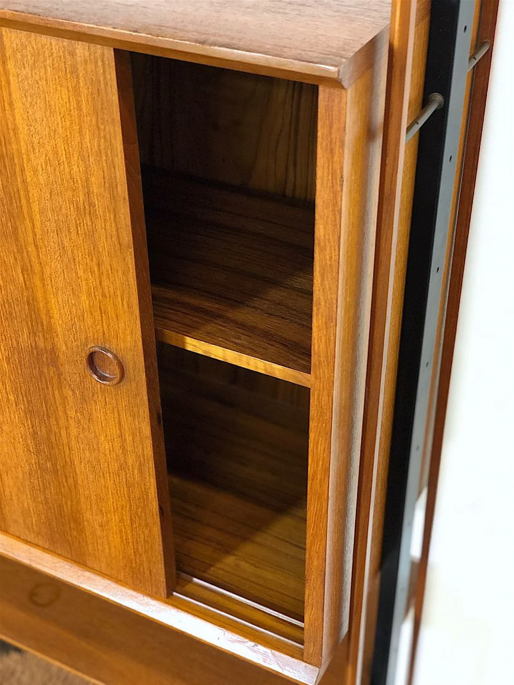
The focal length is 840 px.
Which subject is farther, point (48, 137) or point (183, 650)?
point (183, 650)

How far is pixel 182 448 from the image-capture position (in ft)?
3.14

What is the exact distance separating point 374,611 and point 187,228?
1.67 ft

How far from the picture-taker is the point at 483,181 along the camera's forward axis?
30.3 inches

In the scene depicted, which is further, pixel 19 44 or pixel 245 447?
pixel 245 447

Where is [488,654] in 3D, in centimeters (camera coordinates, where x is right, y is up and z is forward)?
(28, -38, 103)

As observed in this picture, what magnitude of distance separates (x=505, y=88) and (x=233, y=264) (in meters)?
0.28

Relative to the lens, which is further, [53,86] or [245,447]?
[245,447]

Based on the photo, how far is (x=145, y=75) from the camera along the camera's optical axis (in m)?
0.88

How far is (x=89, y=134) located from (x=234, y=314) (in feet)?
0.61

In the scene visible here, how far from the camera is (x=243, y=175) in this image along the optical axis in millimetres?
894

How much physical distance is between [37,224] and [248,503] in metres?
0.40

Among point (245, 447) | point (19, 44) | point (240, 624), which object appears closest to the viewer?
point (19, 44)

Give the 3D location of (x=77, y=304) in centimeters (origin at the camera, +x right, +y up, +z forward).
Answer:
(-14, 3, 64)

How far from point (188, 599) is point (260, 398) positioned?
31 centimetres

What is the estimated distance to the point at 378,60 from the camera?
0.51 meters

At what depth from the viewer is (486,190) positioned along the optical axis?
77 cm

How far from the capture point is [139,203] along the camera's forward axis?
0.58 metres

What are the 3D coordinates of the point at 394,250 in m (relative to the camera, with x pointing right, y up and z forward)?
(0.10, 0.06, 0.59)

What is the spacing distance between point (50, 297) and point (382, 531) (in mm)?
415

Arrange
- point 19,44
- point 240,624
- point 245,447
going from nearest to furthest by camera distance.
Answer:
point 19,44 → point 240,624 → point 245,447

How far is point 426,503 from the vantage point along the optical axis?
38.3 inches

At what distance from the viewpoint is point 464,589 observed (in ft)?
3.33
